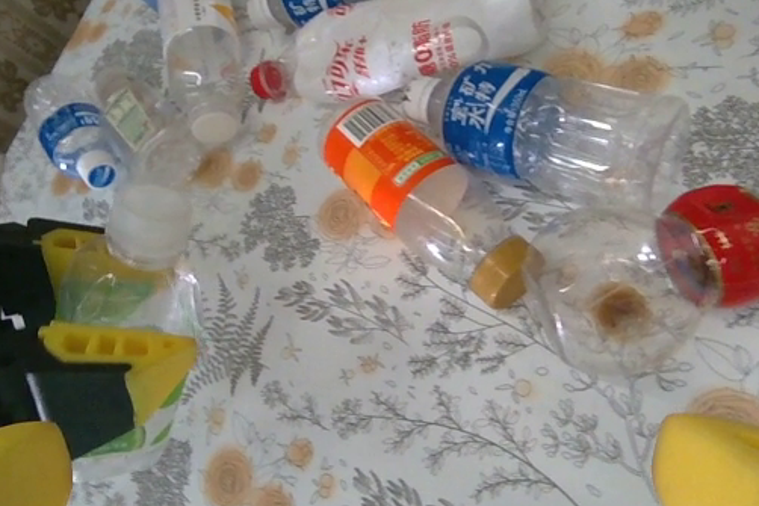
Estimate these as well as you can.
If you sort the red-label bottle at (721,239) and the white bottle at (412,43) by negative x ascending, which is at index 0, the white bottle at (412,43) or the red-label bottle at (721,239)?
the red-label bottle
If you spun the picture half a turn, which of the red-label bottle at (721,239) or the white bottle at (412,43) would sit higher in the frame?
the red-label bottle
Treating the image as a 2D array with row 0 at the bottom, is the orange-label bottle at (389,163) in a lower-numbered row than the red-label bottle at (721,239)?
no
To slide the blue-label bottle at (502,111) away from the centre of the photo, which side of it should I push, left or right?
left
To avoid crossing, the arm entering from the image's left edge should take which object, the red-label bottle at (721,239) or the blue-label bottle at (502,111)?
the blue-label bottle
